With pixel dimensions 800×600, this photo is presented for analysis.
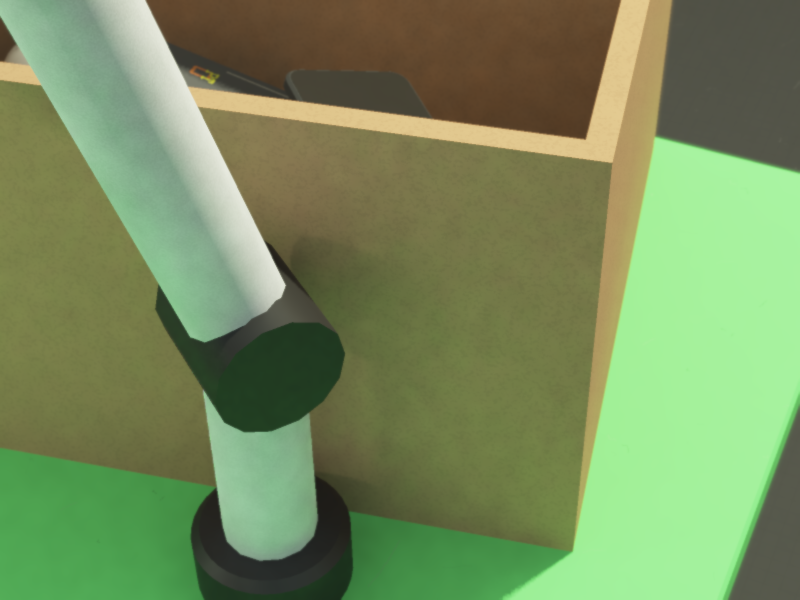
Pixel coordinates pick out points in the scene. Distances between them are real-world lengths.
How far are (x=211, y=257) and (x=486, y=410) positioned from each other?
0.167 m

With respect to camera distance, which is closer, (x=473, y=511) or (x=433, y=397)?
(x=433, y=397)

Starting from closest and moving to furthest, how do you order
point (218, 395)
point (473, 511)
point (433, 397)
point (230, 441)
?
point (218, 395) → point (230, 441) → point (433, 397) → point (473, 511)

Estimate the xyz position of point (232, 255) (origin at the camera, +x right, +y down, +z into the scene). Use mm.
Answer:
(-57, -15, 530)

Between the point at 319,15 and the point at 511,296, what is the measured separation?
34.1cm

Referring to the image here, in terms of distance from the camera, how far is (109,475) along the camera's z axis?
729 millimetres

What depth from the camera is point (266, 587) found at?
0.641m

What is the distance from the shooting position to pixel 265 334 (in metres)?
0.548

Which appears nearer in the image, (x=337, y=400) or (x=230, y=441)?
(x=230, y=441)

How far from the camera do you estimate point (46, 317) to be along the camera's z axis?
670mm

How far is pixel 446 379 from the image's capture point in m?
0.637

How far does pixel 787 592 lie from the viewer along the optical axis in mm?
1819

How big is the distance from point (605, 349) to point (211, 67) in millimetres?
303

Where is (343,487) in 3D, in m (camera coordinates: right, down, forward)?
(-0.025, 0.085, 0.701)

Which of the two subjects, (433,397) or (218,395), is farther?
(433,397)

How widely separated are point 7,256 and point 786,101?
2.058 m

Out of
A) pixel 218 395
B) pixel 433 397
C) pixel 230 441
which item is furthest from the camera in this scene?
pixel 433 397

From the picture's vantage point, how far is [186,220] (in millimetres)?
509

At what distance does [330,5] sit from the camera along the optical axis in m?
0.877

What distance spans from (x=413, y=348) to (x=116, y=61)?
0.697ft

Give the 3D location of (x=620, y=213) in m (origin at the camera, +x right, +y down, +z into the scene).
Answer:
(0.092, -0.036, 0.648)

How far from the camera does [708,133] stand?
8.086 feet

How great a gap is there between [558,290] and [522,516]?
0.452ft
